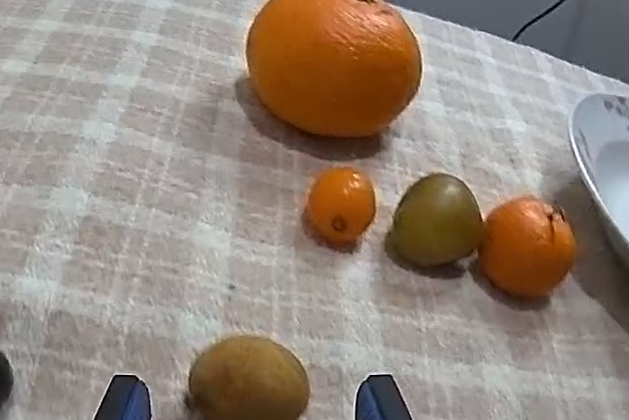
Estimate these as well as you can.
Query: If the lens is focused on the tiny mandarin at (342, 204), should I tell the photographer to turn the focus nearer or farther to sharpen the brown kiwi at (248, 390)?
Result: nearer
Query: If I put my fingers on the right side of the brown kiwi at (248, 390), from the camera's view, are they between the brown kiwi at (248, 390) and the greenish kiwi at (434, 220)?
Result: yes
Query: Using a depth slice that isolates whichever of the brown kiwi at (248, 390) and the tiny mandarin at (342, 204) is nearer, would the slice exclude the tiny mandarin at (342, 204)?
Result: yes
